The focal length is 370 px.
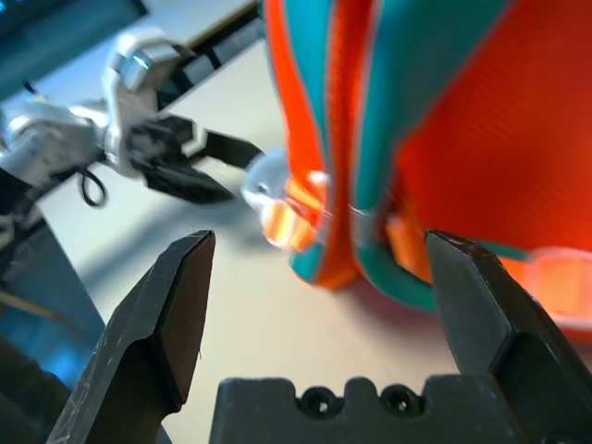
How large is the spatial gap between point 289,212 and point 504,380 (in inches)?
7.22

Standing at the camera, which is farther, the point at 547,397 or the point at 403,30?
the point at 403,30

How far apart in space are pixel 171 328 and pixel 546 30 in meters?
0.207

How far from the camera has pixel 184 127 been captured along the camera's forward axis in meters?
0.356

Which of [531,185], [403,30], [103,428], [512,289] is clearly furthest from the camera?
[531,185]

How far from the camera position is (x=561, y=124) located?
190 millimetres

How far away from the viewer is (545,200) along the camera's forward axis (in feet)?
0.720

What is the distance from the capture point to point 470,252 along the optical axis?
0.100 meters

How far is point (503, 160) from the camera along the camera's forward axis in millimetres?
214

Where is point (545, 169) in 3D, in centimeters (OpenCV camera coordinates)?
(14.8, -3.0, 20.8)

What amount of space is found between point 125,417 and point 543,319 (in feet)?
0.291

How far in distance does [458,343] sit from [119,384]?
0.086m

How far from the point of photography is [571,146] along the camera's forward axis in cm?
19.4

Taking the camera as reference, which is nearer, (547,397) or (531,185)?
(547,397)

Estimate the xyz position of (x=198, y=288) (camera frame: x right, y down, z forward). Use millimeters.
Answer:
(-26, 19, 104)

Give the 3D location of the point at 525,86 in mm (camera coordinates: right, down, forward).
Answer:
(123, -71, 187)

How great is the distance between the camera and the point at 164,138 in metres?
0.341

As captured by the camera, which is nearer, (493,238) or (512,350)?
(512,350)

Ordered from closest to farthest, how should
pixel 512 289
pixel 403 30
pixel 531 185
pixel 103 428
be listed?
1. pixel 103 428
2. pixel 512 289
3. pixel 403 30
4. pixel 531 185

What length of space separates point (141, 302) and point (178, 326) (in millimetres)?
10

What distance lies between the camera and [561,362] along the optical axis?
6.9 centimetres

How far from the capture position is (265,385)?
0.065 m

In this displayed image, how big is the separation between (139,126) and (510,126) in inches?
12.02
